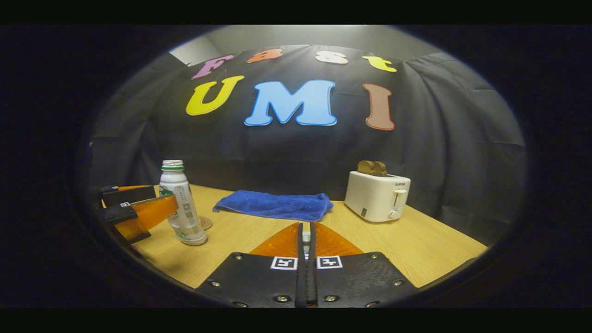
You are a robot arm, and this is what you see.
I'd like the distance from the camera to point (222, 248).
Around 20.5 centimeters.
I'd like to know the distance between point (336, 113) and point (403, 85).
Somewhere around 50.4 centimeters.
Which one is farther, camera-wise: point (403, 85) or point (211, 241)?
It would be point (403, 85).
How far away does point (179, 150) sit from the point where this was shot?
56.3 centimeters, roughly.
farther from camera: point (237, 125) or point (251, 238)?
Point (237, 125), I'd say.
